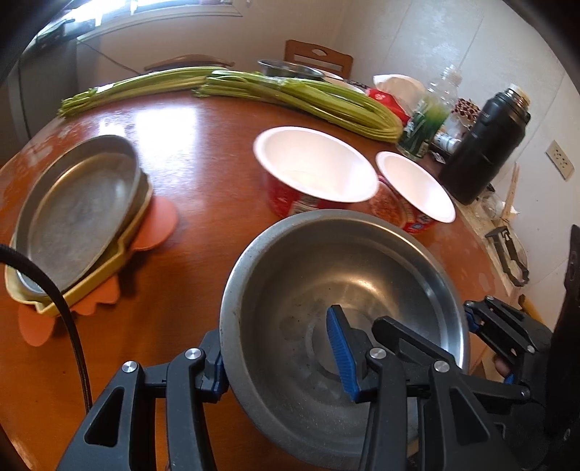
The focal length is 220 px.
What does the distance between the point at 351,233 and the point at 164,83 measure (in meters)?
0.48

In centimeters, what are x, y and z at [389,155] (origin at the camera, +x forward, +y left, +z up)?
(22.2, -11.9, 11.4)

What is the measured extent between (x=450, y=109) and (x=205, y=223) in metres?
0.45

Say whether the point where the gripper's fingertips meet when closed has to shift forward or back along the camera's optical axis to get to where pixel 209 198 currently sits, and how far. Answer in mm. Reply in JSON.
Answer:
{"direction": "forward", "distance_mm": 59}

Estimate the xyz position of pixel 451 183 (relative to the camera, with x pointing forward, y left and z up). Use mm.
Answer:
(342, -329, 141)

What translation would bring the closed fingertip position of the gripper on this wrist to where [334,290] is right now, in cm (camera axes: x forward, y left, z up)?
(1.6, -3.1, 1.0)

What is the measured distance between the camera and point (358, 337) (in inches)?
3.50

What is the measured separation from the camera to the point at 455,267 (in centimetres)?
23.0

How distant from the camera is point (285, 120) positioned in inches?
12.68

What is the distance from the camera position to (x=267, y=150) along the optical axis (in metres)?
0.17

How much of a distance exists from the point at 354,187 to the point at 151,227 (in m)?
0.17

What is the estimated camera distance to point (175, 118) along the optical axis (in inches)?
10.40

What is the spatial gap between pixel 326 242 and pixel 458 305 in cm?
9.9

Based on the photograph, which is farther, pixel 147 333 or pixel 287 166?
pixel 287 166

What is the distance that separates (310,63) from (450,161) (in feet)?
3.41

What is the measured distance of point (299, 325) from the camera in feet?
0.43

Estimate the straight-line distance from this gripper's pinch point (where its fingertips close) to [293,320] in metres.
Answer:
0.007

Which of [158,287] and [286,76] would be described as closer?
[158,287]

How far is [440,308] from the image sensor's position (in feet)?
0.40

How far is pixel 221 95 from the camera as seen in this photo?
1.128 ft

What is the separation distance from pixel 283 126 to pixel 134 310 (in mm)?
316

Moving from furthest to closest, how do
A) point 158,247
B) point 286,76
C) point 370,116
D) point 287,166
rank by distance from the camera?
point 286,76, point 370,116, point 287,166, point 158,247

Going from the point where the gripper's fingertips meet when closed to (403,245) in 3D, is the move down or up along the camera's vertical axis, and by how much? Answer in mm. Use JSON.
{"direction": "up", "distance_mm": 40}

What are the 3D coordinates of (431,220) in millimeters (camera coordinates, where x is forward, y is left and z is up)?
(186, -142, 32)

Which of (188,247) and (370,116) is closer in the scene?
(188,247)

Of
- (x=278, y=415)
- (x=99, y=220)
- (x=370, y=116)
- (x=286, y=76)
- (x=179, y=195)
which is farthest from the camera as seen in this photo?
(x=286, y=76)

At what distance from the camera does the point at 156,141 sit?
8.79 inches
